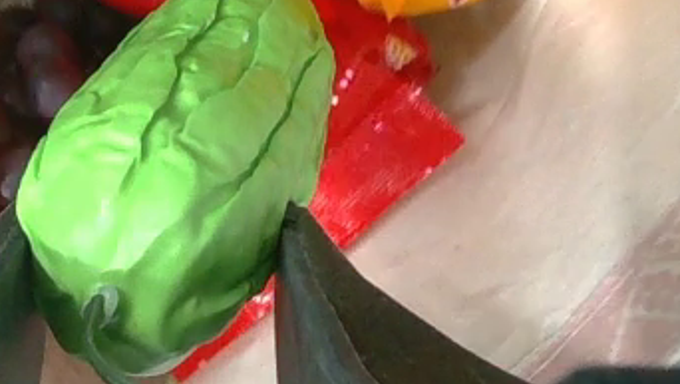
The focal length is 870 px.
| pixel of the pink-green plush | not in this picture |
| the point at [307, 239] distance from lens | 4.7 inches |
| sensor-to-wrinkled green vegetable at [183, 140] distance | 4.7 inches |
